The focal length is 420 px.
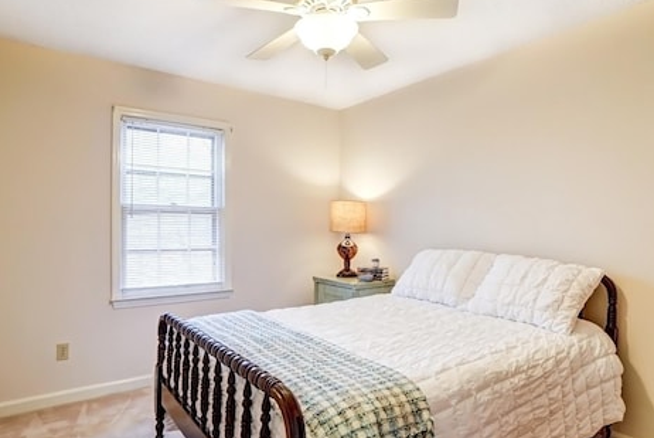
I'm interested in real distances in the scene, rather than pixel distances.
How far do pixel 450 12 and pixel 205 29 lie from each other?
1.49m

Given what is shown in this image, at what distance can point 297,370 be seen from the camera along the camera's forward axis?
1537mm

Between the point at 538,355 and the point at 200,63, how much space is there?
9.42 ft

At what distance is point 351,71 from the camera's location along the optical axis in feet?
10.8

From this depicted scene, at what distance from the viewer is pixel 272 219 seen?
389 centimetres

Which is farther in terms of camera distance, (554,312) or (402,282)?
(402,282)

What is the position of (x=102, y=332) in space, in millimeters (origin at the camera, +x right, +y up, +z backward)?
(-1633, -831, -3093)

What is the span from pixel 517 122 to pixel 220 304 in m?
2.71

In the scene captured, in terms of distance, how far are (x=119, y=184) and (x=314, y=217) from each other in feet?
5.73

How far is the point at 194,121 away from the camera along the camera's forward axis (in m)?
3.49

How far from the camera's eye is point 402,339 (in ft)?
6.46

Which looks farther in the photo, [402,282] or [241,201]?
[241,201]

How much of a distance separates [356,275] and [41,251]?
244 centimetres

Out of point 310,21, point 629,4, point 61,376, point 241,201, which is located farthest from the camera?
point 241,201

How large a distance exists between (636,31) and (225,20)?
7.41ft

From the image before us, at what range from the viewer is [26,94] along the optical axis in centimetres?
286

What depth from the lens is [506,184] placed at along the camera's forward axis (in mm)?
2835

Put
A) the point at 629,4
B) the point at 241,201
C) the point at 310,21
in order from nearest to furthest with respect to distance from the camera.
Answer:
1. the point at 310,21
2. the point at 629,4
3. the point at 241,201

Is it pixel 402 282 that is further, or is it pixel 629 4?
pixel 402 282

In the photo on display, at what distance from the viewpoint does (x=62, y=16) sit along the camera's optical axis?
246cm

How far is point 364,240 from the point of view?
4070mm

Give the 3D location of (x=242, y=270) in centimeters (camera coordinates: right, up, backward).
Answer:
(-74, -45, -372)

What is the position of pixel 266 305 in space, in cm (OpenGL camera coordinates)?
(-54, -79, -384)
